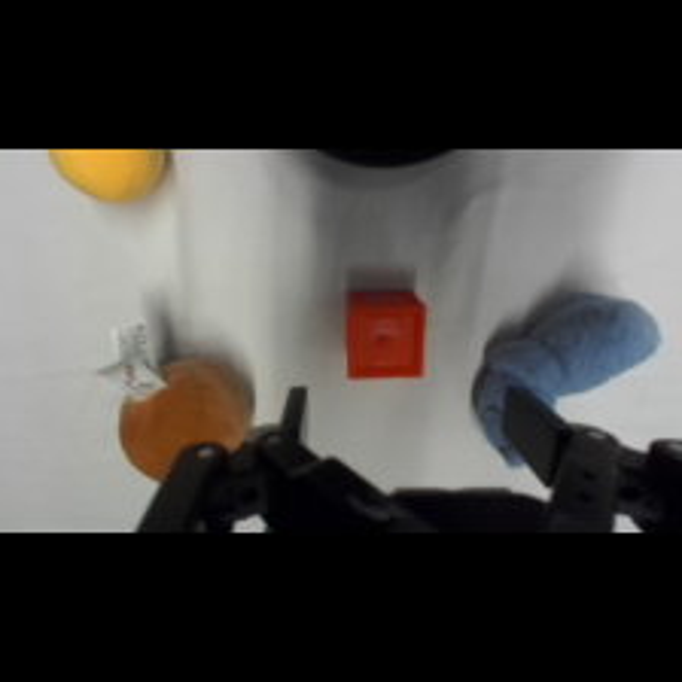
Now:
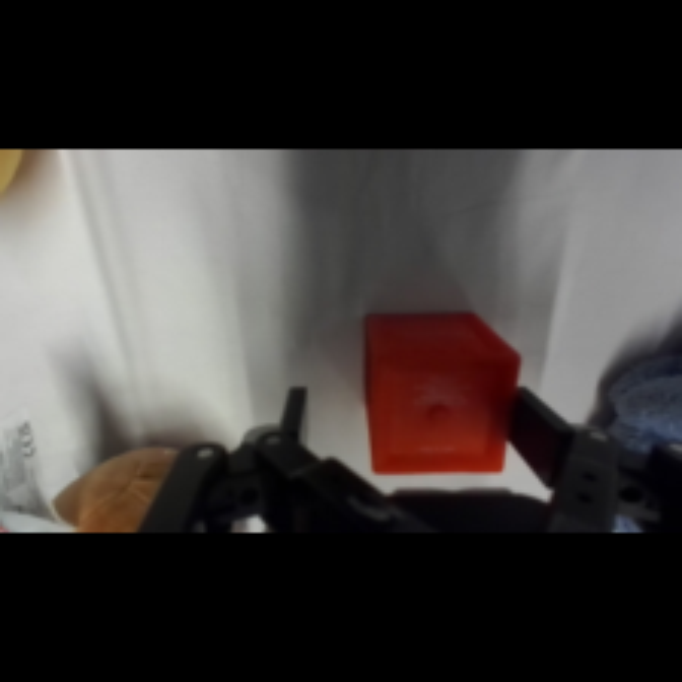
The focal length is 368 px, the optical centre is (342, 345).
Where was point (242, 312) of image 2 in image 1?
[268, 279]
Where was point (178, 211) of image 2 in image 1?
[239, 214]
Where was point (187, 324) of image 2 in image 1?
[233, 283]
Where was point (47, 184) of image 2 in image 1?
[164, 190]
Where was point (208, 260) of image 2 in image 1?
[252, 245]
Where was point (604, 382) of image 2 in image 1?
[487, 346]
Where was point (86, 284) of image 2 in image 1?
[175, 252]
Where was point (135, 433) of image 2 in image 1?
[186, 354]
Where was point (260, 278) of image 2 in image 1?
[282, 259]
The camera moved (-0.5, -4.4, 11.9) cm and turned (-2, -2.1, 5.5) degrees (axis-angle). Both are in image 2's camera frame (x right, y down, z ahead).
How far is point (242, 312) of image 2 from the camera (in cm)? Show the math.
Same point in image 1: (268, 279)
Lens distortion: small
Corrected for the turn = (268, 279) rotated by (2, 2.1, -5.5) degrees = (275, 273)
Shift in y = 273 - 312 = -39 px
Pixels from centre = 273 - 345 = -72 px
Depth = (focal length · move down - pixels from centre · move ahead) / shift = (368 · (-4.4) - (-72) · 11.9) / (-39) = (-1619.2 - (-856.8)) / (-39) = -762.4 / (-39) = 19.5 cm
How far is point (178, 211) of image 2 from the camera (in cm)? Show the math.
Same point in image 1: (239, 214)
Lens distortion: small
Corrected for the turn = (239, 214) rotated by (2, 2.1, -5.5) degrees = (240, 211)
Shift in x = 240 - 178 = 62 px
Pixels from centre = 240 - 342 = -102 px
Depth = (focal length · move right - pixels from centre · move ahead) / shift = (368 · (-0.5) - (-102) · 11.9) / 62 = (-184 - (-1213.8)) / 62 = 1029.8 / 62 = 16.6 cm
